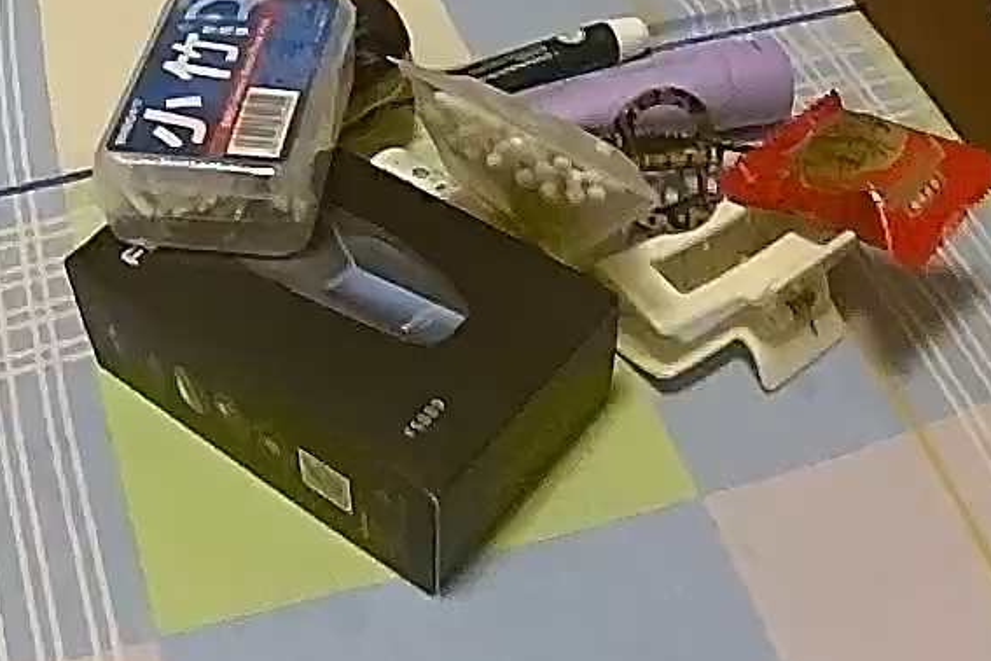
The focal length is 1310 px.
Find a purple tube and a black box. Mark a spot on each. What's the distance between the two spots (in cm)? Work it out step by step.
Purple tube: pixel (740, 81), depth ≈ 40.1 cm
Black box: pixel (401, 373), depth ≈ 31.4 cm
Gap across the image ≈ 14.9 cm
Depth gap = 40.1 − 31.4 = 8.7 cm
Total distance = √(gap across the image² + depth gap²) = √(14.9² + 8.7²) = 17.3 cm
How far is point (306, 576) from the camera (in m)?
0.33
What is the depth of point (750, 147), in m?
0.41
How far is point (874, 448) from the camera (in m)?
0.34
